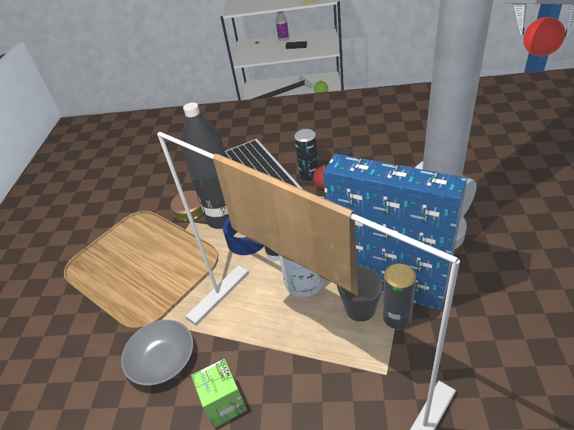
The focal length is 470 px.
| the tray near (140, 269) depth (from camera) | 1063 mm |
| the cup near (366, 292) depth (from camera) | 923 mm |
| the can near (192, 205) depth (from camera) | 1152 mm |
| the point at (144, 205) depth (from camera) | 1233 mm |
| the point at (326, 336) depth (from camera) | 883 mm |
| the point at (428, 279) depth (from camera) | 845 mm |
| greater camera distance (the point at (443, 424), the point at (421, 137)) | the point at (421, 137) |
